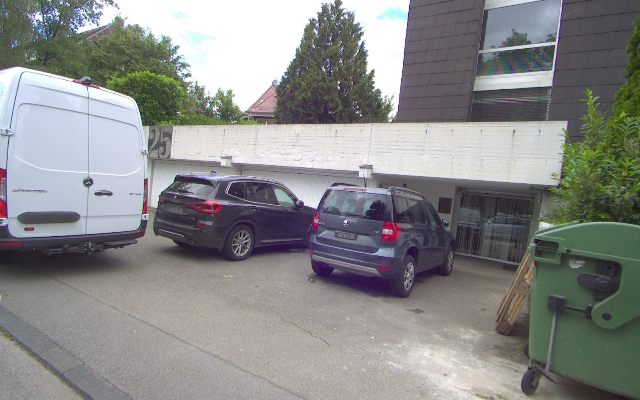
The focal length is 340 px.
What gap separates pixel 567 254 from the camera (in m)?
2.58

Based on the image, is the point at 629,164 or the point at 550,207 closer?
the point at 629,164

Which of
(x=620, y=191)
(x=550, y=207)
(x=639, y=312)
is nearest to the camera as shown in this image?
(x=639, y=312)

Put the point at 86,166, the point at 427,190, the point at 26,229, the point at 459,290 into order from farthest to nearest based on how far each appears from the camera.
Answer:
the point at 427,190 → the point at 459,290 → the point at 86,166 → the point at 26,229

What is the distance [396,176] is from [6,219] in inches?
312

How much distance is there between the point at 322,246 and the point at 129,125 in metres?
3.49

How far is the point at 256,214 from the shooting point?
6.94 m

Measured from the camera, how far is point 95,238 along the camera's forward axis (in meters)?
4.76

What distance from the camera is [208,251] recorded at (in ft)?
24.0

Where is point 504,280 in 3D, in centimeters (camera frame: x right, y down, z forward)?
(407, 171, 743)

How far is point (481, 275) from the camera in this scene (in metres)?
7.90

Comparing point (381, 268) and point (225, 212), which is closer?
point (381, 268)

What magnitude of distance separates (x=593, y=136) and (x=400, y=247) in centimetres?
268

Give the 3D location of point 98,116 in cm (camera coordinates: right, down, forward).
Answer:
(-313, -113, 481)

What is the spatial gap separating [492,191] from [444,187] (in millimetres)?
1381

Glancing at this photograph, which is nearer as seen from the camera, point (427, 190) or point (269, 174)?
point (427, 190)

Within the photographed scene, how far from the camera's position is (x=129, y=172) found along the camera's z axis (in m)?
5.21

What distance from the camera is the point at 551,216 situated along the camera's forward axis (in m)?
7.17

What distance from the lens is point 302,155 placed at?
1054 cm

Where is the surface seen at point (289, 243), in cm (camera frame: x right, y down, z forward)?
(-72, 100, 807)

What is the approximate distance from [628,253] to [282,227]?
6.08 metres

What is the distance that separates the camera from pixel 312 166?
10.3 metres

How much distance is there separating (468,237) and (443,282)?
461 centimetres
